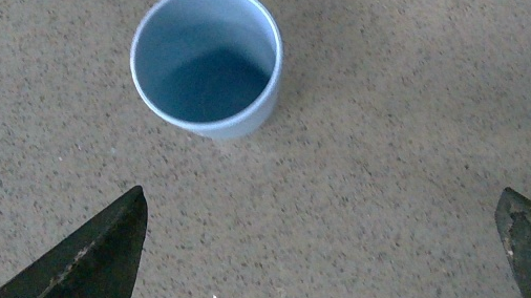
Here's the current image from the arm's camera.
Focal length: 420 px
### Check the distance from my fingertips to the blue cup at 207,61. (in m) Digits only.
0.212

